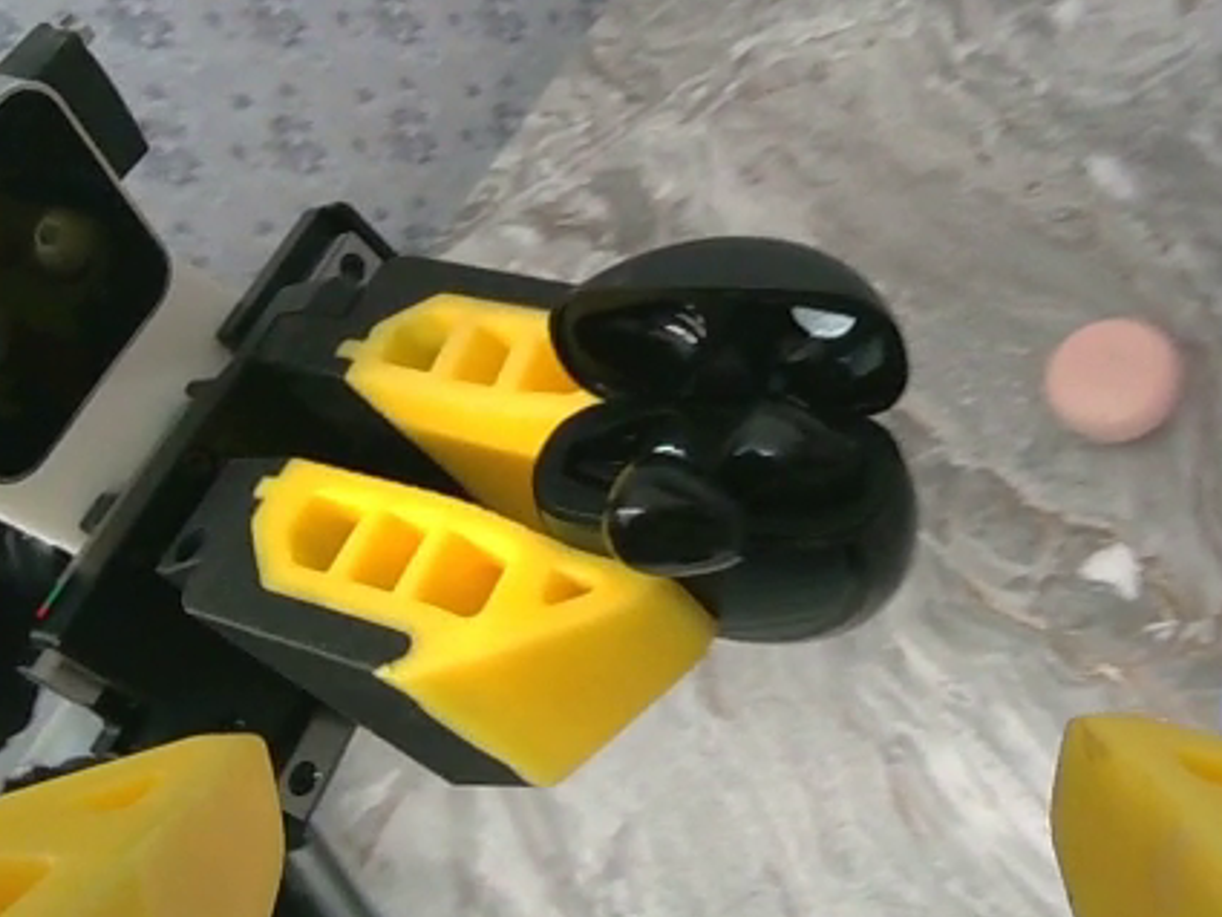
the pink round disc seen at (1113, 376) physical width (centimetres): 4.8
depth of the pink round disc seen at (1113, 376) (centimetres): 41.8
